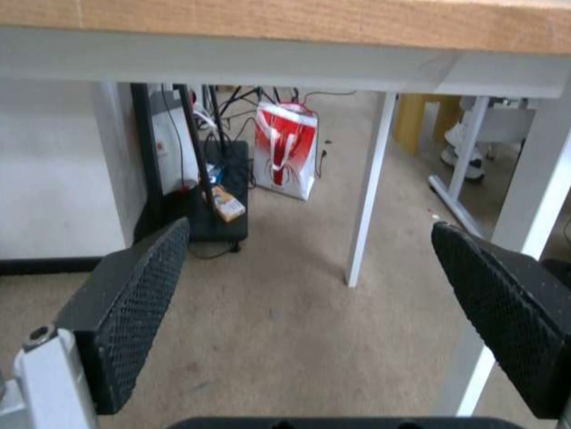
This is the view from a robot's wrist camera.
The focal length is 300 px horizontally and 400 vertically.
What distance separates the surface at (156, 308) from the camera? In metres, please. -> 0.087
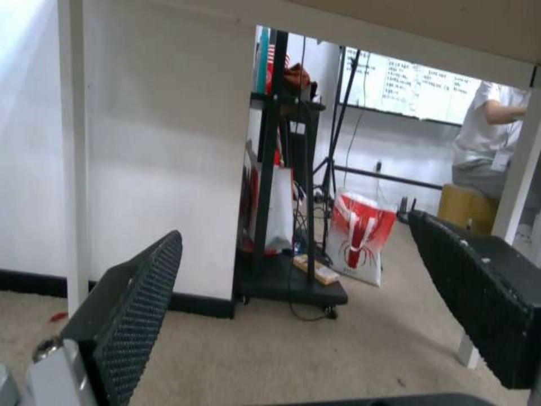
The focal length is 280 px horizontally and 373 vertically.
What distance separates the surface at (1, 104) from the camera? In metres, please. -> 0.732
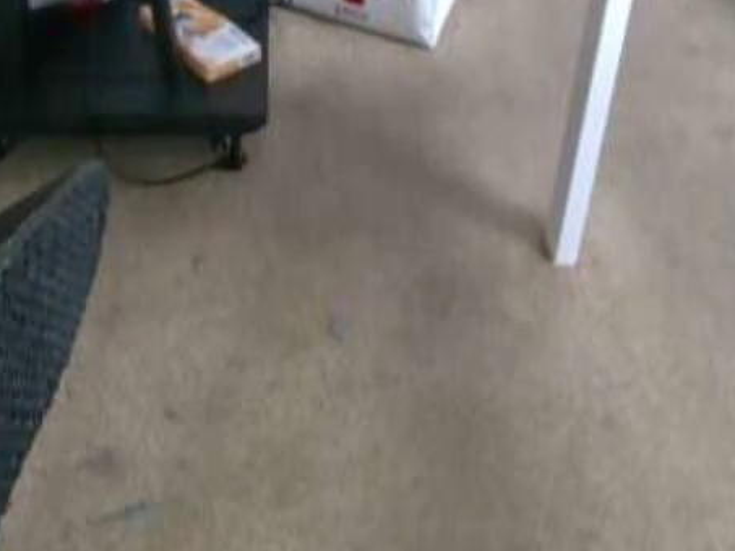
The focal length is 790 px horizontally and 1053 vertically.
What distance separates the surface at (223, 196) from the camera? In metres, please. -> 1.049
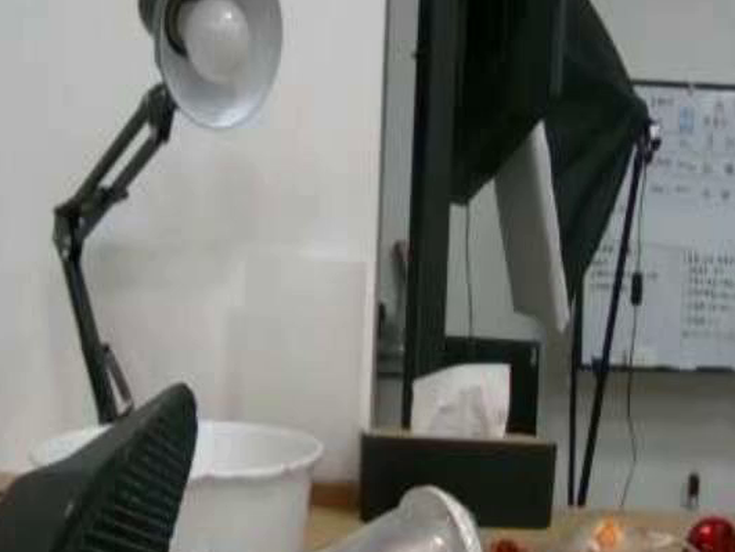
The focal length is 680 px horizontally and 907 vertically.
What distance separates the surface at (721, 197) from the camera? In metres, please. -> 2.577
